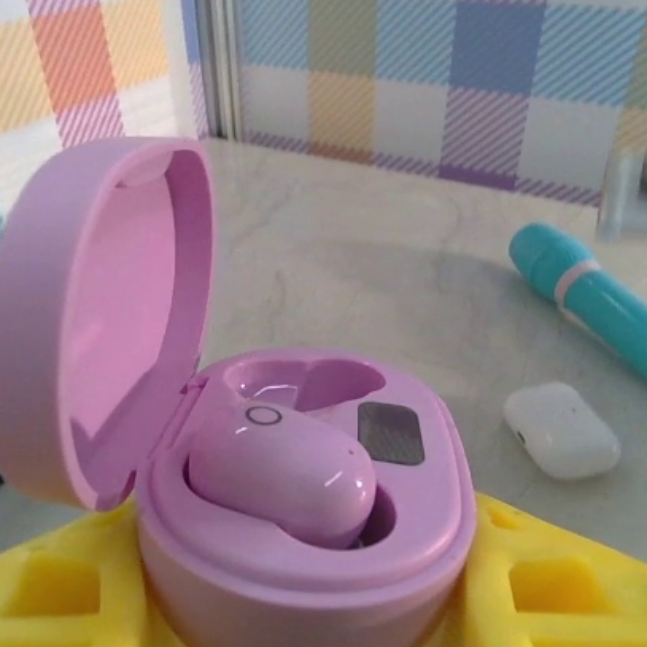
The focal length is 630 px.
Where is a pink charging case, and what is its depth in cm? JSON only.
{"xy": [97, 398], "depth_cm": 8.2}
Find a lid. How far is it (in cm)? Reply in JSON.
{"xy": [100, 272], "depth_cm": 8.0}
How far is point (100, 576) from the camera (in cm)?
6.4
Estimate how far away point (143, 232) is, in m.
0.09
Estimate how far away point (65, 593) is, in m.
0.07
